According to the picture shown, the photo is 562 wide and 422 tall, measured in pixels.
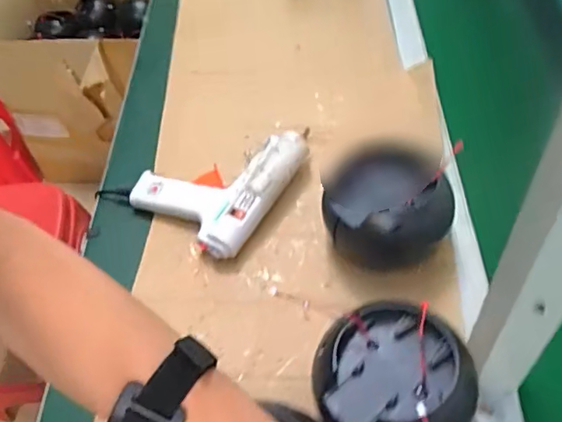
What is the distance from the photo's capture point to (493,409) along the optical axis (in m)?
0.497

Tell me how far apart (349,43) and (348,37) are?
0.046ft

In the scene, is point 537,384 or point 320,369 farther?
point 537,384

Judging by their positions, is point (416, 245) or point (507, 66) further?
point (507, 66)

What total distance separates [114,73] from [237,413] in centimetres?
119.2

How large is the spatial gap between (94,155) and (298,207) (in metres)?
1.078

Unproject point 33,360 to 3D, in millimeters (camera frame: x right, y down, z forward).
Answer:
(-130, 78, 297)

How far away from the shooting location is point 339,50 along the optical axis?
818mm

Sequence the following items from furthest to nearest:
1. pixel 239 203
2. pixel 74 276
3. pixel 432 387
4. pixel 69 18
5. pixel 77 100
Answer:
pixel 69 18 > pixel 77 100 > pixel 239 203 > pixel 432 387 > pixel 74 276

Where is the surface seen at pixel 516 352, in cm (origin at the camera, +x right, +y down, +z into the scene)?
(18.4, 11.1, 44.2)

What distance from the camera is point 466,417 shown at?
1.467ft

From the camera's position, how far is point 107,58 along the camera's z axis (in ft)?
4.336

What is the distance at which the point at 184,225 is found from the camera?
63.9 cm

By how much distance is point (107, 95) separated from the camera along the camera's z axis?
1402 mm

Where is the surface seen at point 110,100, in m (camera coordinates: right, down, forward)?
(-0.428, -0.279, 1.420)

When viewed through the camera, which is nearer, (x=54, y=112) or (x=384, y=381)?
(x=384, y=381)

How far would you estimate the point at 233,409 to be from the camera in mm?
303

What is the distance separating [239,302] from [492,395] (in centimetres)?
25.4

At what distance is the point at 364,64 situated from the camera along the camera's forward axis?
0.768 m

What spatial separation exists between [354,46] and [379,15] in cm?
6.5

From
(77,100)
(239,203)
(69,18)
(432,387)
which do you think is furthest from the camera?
(69,18)

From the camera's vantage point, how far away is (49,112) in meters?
1.507

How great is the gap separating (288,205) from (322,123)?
6.37 inches
